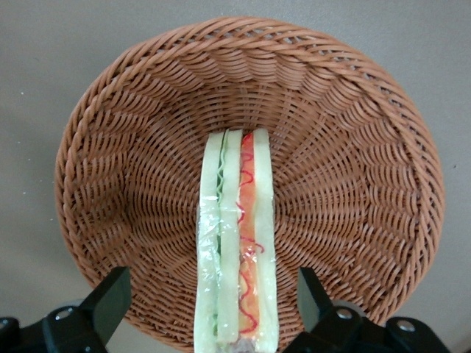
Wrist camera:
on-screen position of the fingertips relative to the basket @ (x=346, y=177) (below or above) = below
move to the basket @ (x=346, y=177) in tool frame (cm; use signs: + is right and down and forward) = 10.5, -4.1, 8.5
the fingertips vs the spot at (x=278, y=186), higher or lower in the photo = lower
